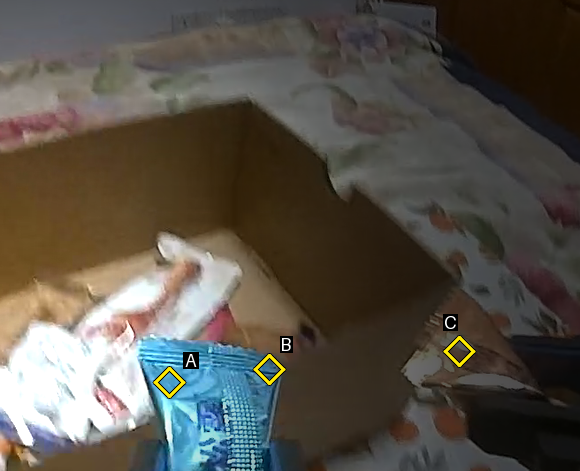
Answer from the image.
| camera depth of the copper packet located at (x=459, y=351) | 0.145 meters. |
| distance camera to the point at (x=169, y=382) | 0.119 meters. |
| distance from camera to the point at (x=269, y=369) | 0.134 meters. |
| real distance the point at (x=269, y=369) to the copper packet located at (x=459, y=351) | 0.055 meters. |
